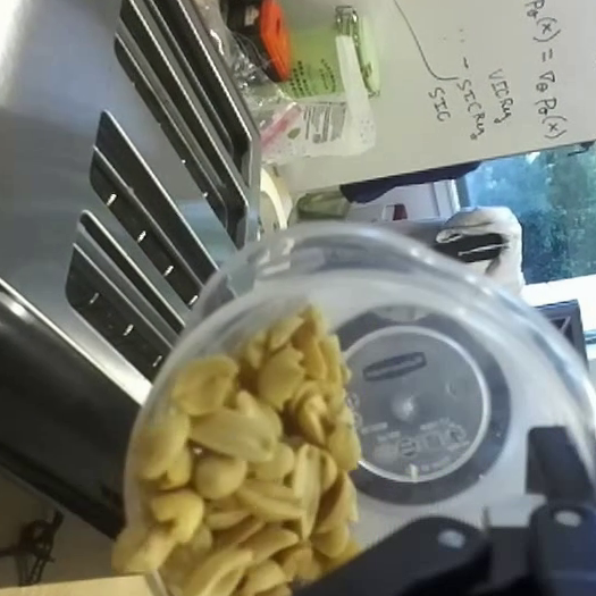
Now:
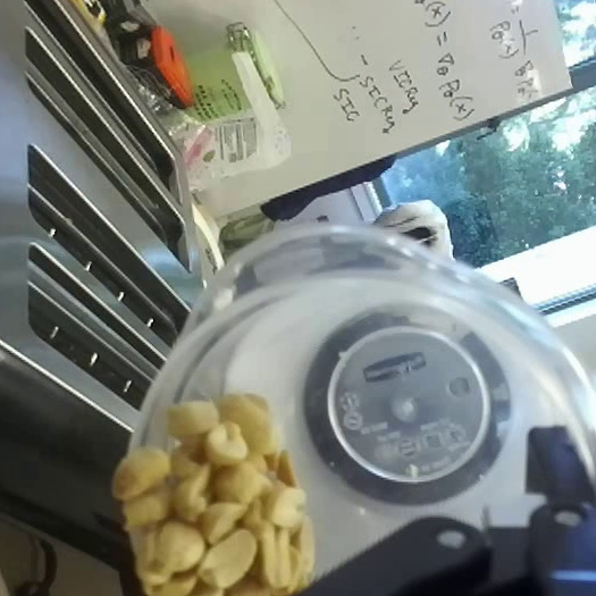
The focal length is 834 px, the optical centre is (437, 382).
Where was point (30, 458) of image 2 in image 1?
[41, 420]
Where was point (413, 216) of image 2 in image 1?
[489, 221]
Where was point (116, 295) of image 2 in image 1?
[162, 269]
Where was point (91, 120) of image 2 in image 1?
[174, 92]
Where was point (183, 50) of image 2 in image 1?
[289, 24]
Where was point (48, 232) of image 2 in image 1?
[105, 199]
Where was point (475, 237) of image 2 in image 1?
[547, 250]
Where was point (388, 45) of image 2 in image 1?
[493, 52]
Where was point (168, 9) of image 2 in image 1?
out of view
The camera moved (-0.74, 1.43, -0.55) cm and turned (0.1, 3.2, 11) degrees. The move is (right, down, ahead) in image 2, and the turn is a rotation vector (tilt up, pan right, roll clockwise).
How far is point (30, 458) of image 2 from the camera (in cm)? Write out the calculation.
Match in image 1: (41, 420)
Lens distortion: small
With the camera's turn undone = (41, 420) rotated by (-0.1, -3.2, -11) degrees = (-2, 504)
Parallax in y = 504 - 458 = 46 px
Pixels from centre = 504 - 382 = 122 px
Depth = (focal length × move down - pixels from centre × move ahead) / parallax = (834 × 1.43 - 122 × (-0.55)) / 46 = (1192.62 - (-67.1)) / 46 = 1259.72 / 46 = 27.4 cm
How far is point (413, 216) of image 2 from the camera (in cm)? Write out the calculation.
Match in image 1: (489, 221)
Lens distortion: small
With the camera's turn undone = (489, 221) rotated by (-0.1, -3.2, -11) degrees = (411, 220)
Parallax in y = 220 - 216 = 4 px, too small to triangulate
Depth ≈ 337.9 cm
